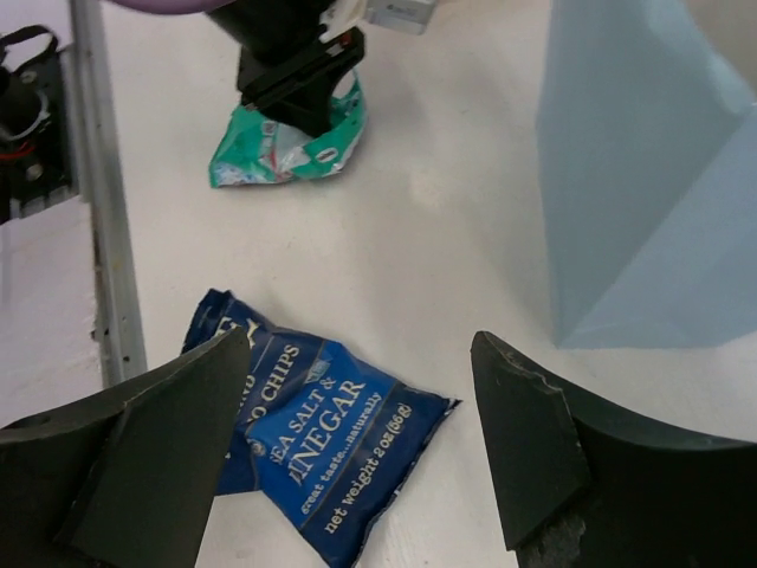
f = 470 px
* **gripper lateral delta to the teal-white pouch:** Left 10 cm.
* **remaining TCP advance to the blue chip bag at pixel (335, 432):** 4 cm.
* **L/R offset from the fingertips to the blue chip bag at pixel (335, 432):** Left 2 cm.
